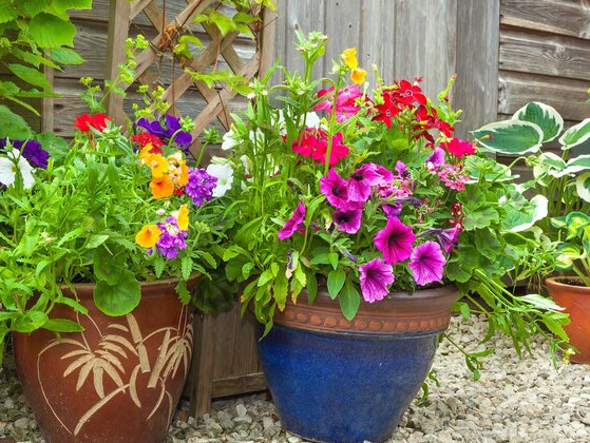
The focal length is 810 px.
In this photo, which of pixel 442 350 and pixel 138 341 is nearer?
pixel 138 341

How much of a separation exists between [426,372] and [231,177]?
0.67 meters

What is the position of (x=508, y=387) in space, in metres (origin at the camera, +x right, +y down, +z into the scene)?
(0.67, 0.52, 2.56)

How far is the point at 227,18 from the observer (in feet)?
7.41

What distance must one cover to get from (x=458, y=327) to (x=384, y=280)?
160 centimetres

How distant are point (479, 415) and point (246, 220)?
89 cm

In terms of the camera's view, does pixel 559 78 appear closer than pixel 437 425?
No

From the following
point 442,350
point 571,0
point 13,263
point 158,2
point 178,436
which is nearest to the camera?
point 13,263

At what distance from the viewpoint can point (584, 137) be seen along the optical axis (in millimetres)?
2997

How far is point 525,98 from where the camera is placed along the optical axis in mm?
3641

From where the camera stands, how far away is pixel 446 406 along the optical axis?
2.29 meters

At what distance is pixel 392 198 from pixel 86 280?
0.70m

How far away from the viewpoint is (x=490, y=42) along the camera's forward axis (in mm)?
3448

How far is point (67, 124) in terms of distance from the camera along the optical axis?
2300 mm

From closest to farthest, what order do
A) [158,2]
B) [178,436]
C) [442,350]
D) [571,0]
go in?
[178,436]
[158,2]
[442,350]
[571,0]

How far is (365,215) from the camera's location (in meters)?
1.77

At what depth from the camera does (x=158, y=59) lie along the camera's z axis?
2.23m

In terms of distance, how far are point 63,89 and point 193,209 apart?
652mm

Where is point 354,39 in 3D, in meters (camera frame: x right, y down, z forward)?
(0.22, -0.66, 2.93)

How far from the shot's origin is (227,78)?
87.0 inches

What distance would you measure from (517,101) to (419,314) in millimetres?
2047

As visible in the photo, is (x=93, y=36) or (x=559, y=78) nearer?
(x=93, y=36)

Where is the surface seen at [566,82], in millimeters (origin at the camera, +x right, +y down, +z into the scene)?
(1295, -663, 3862)
